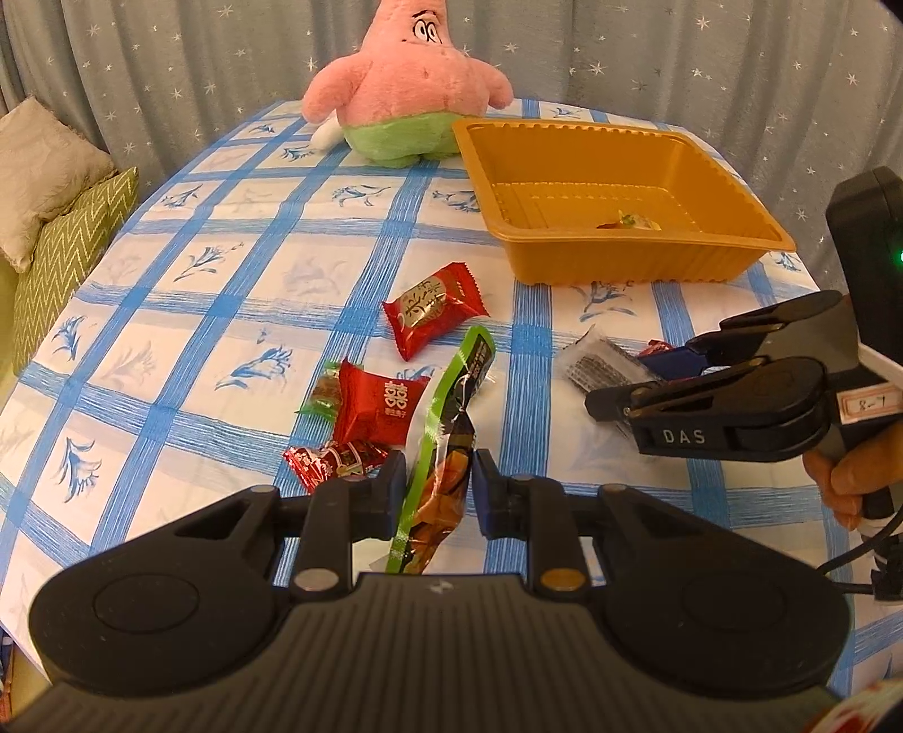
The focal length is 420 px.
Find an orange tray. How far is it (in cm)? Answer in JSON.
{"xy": [547, 181], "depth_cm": 40.8}
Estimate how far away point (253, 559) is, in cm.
6.9
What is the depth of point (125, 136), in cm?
75.6
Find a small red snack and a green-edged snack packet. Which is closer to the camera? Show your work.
Small red snack: at (446, 299), depth ≈ 25.7 cm
Green-edged snack packet: at (437, 487), depth ≈ 13.9 cm
Comparison: 13.9 < 25.7
Answer: green-edged snack packet
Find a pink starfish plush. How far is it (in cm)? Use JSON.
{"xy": [396, 95], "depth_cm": 34.9}
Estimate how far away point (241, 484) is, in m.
0.22
